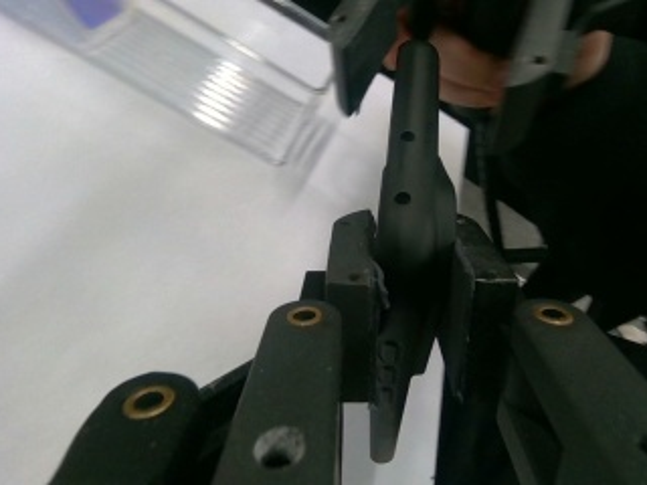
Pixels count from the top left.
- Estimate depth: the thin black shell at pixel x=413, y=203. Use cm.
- 8.4 cm from the camera.
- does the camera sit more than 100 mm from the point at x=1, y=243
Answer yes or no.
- yes
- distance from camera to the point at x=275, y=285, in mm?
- Looks like 277 mm.
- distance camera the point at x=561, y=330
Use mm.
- It's 65 mm away.
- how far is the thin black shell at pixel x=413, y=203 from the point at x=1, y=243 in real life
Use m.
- Looks like 0.225 m.
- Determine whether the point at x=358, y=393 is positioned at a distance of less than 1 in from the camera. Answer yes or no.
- no
